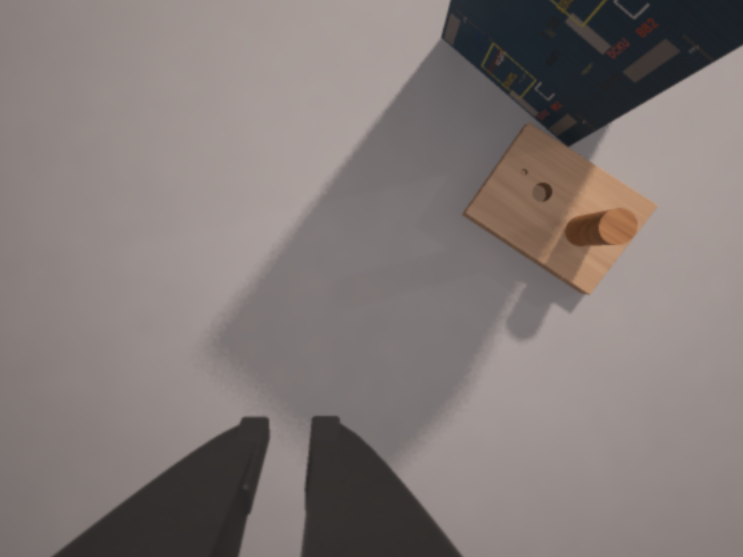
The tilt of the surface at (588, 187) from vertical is 90°.
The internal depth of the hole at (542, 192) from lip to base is 0.01 m.
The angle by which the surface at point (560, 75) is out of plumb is 0°.
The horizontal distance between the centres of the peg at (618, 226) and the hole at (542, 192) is 0.03 m.
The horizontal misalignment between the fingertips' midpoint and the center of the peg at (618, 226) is 0.16 m.
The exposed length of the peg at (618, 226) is 0.04 m.
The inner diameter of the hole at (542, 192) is 0.01 m.
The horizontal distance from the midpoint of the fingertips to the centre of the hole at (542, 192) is 0.15 m.
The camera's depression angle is 86°.
